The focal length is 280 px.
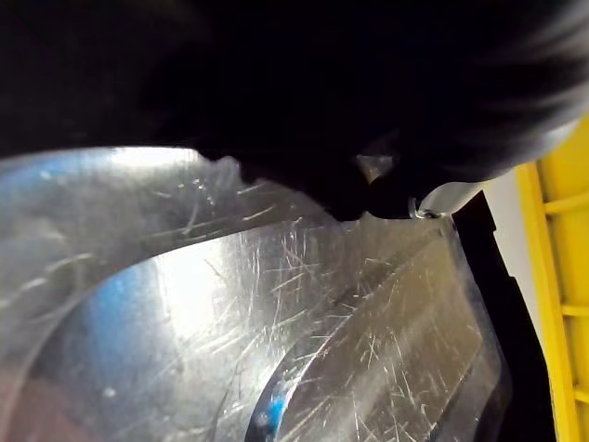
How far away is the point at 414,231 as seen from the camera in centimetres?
15.4

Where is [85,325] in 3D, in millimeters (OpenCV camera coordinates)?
(-57, 28, 77)

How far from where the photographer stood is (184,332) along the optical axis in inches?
3.45

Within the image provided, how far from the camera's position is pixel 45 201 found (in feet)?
0.256

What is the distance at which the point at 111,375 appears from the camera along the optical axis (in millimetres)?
79

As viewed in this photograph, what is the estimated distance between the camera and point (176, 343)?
0.282ft

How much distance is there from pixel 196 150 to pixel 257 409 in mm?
90

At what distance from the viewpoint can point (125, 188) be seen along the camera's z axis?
0.087 m

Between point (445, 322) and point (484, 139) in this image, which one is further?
point (445, 322)

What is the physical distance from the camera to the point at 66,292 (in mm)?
78

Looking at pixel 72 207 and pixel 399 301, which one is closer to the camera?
pixel 72 207

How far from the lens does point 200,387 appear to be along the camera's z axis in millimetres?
89

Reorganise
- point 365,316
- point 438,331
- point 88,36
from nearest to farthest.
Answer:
point 88,36
point 365,316
point 438,331

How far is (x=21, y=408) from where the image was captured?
0.072 metres

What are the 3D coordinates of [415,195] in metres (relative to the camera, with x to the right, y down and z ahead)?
(0.045, -0.009, 0.103)

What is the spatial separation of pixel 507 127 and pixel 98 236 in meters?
0.110

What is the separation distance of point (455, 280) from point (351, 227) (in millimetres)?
100

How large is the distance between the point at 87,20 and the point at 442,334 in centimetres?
19.1

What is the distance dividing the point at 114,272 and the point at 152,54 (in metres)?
0.059

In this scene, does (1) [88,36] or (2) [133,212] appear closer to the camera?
(1) [88,36]

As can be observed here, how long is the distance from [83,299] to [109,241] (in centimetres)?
1.7

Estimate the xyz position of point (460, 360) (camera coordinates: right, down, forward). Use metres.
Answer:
(0.097, 0.082, 0.161)

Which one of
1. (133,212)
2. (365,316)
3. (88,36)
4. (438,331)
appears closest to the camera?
(88,36)
